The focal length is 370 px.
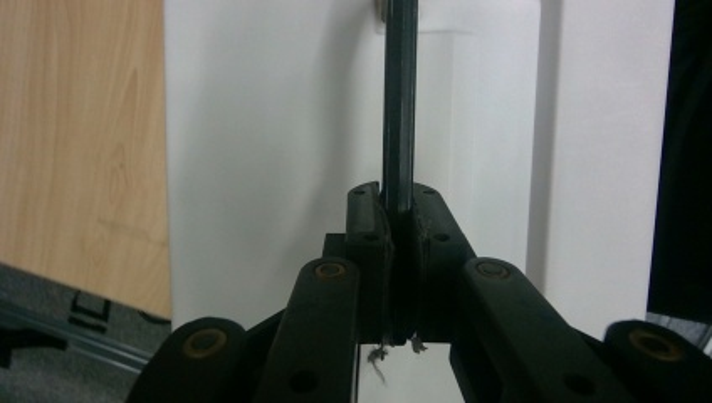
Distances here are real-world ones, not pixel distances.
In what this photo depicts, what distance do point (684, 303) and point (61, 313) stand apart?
1536 millimetres

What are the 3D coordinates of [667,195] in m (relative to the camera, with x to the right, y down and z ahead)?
(0.300, -0.006, 0.348)

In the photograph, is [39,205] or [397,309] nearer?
[397,309]

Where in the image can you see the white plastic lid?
(277, 151)

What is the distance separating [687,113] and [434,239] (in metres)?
0.389

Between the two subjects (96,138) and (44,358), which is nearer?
(96,138)

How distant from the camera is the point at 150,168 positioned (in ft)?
1.176

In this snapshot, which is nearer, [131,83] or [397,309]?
[397,309]

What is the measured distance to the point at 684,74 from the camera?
1.096ft

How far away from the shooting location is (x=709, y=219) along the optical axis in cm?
33.3

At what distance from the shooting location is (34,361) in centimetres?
119.8

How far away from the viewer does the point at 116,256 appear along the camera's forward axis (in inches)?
14.89

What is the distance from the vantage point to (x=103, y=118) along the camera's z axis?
13.89 inches

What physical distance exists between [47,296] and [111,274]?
3.565 feet

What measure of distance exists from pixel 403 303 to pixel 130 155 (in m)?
0.364

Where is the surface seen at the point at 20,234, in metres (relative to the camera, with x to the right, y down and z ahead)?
(-0.354, 0.034, 0.383)

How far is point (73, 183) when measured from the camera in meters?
0.368

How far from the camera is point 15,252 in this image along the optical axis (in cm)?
38.7
